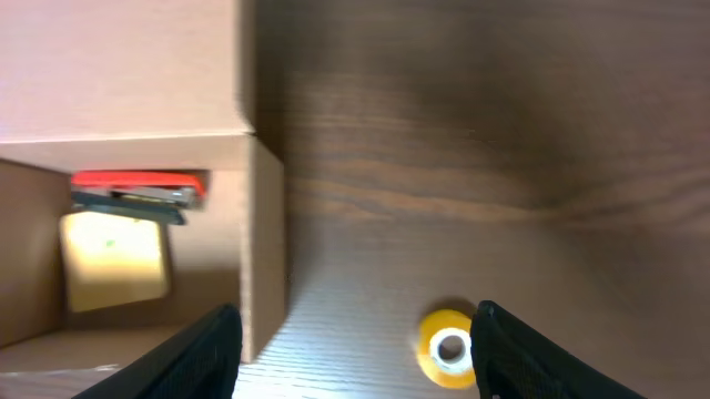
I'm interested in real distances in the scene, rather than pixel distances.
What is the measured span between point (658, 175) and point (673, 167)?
0.015 metres

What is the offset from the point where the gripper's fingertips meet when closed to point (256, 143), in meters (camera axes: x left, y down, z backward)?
(0.059, -0.069, -0.130)

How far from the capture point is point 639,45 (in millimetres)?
318

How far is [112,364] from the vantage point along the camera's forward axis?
0.206 m

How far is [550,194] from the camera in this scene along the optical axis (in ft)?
1.002

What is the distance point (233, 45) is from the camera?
0.699 ft

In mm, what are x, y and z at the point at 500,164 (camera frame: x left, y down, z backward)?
(-128, -29, -309)

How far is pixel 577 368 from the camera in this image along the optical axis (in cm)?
6.3

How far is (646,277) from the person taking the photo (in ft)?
0.976

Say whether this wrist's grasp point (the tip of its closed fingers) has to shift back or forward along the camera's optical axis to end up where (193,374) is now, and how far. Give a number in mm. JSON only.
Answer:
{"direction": "back", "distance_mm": 23}

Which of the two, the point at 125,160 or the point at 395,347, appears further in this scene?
the point at 395,347

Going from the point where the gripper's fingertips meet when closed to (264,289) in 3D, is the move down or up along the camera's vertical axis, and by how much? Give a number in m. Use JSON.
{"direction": "down", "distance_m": 0.024}

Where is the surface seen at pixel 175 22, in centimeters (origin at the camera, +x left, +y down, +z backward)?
(10.6, -10.6, -21.6)

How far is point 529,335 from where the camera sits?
0.074 metres

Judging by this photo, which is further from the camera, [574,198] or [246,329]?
[574,198]

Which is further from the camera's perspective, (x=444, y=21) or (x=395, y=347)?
(x=444, y=21)

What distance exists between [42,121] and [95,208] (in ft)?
0.308

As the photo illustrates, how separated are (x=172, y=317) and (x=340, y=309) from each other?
13.9 cm

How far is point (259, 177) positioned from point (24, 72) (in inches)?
6.06

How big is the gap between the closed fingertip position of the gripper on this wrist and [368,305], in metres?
0.211

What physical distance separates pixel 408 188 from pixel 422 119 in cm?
6.3

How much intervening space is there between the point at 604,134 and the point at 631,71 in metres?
0.064

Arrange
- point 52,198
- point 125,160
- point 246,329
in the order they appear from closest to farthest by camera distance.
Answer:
point 246,329, point 125,160, point 52,198

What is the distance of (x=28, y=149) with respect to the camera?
0.226 metres

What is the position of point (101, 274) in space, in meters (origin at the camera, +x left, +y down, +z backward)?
(0.203, 0.062, -0.289)

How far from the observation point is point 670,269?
11.72 inches

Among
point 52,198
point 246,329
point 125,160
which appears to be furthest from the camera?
point 52,198
